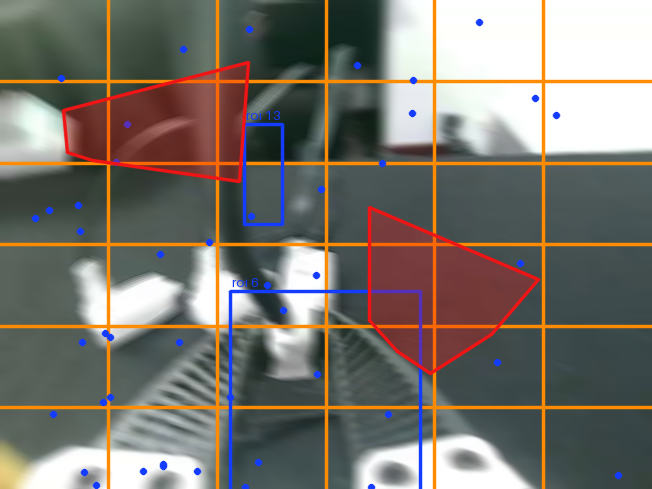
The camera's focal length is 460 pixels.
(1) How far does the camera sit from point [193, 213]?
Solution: 39.0 centimetres
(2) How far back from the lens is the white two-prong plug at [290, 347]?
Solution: 11.9 centimetres
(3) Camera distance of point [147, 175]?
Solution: 44.4 centimetres
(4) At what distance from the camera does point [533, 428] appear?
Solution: 23.2 centimetres
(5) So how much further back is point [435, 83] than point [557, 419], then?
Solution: 105.9 centimetres
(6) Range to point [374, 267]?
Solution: 32.3 centimetres
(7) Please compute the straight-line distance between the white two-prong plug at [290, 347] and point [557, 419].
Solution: 18.3 centimetres
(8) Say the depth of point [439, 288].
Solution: 30.4 centimetres
